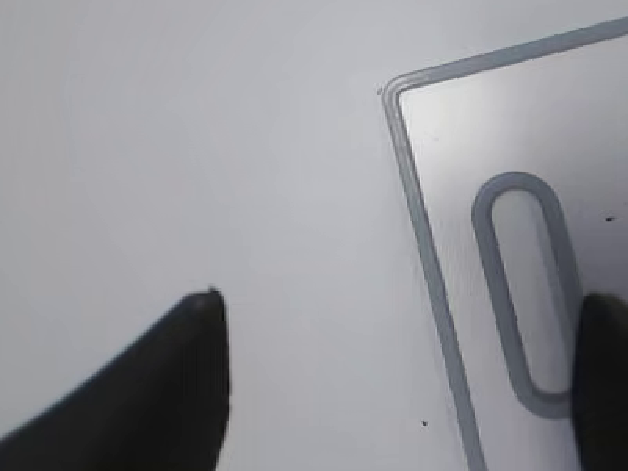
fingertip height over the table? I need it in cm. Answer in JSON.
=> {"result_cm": 24.0}
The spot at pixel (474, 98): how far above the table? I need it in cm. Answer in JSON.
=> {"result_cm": 0.0}
